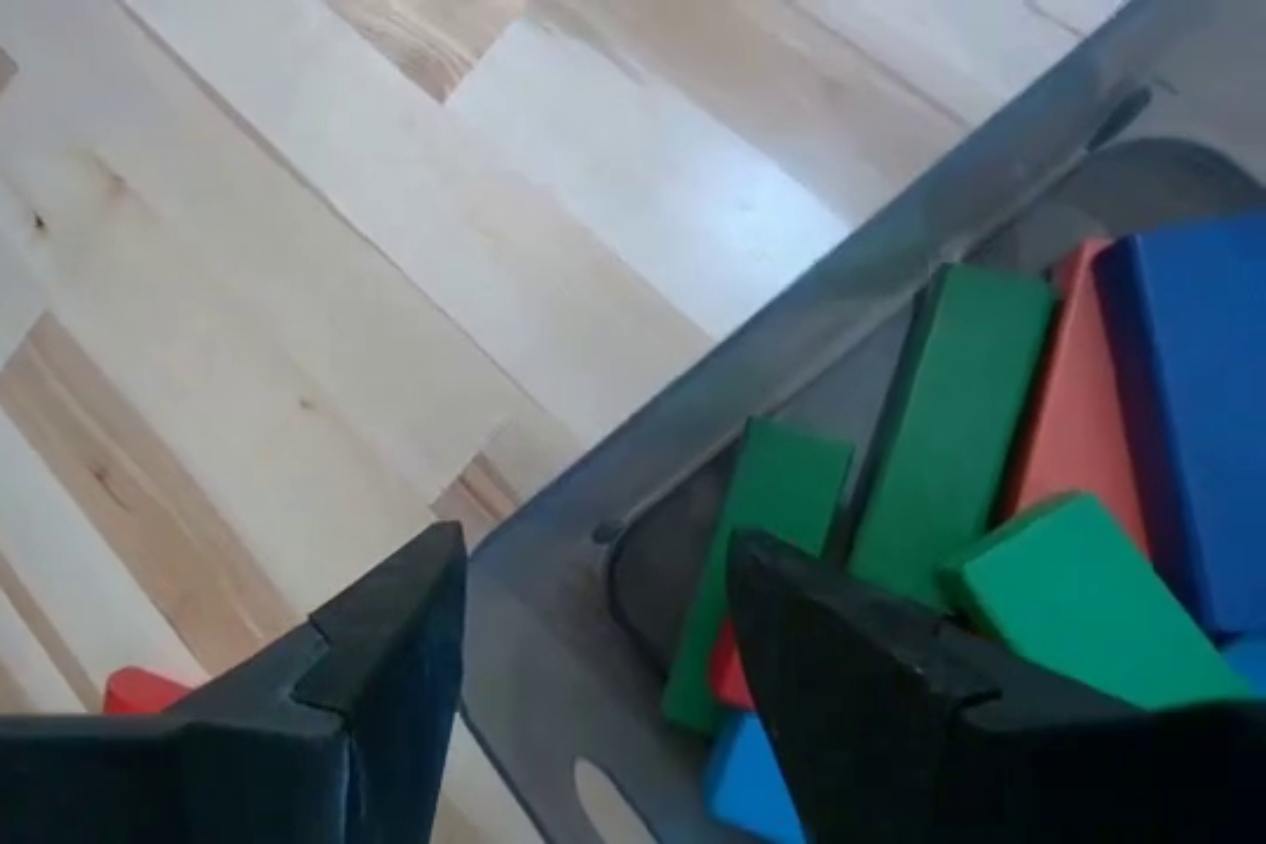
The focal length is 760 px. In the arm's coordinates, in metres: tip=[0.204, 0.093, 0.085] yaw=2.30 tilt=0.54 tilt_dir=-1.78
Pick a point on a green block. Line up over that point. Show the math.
Green block: pixel (976, 341)
Where the gripper would land: (685, 523)
Offset right in the picture ≈ 0.064 m
Offset up in the picture ≈ 0.040 m
Picture right, in the arm's axes = (cos(yaw), sin(yaw)) = (cos(2.30), sin(2.30)) = (-0.666, 0.746)
Picture up, in the arm's axes = (-sin(yaw), cos(yaw)) = (-0.746, -0.666)
Move = offset right * picture right + offset up * picture up = 0.064 * (-0.666, 0.746) + 0.040 * (-0.746, -0.666) = (-0.072, 0.021) m
Goal = tip + move = (0.204, 0.093) + (-0.072, 0.021) = (0.132, 0.114) m
Distance to move = sqrt((-0.072)^2 + 0.021^2) = 0.075 m
Lined up already (within 0.02 m)? 0.075 >= 0.02, so no
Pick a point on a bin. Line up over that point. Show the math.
Bin: pixel (1121, 151)
Where the gripper would land: (685, 523)
Offset right in the picture ≈ 0.099 m
Offset up in the picture ≈ 0.086 m
Picture right, in the arm's axes = (cos(yaw), sin(yaw)) = (cos(2.30), sin(2.30)) = (-0.666, 0.746)
Picture up, in the arm's axes = (-sin(yaw), cos(yaw)) = (-0.746, -0.666)
Move = offset right * picture right + offset up * picture up = 0.099 * (-0.666, 0.746) + 0.086 * (-0.746, -0.666) = (-0.130, 0.017) m
Goal = tip + move = (0.204, 0.093) + (-0.130, 0.017) = (0.074, 0.110) m
Distance to move = sqrt((-0.130)^2 + 0.017^2) = 0.131 m
Lined up already (within 0.02 m)? 0.131 >= 0.02, so no
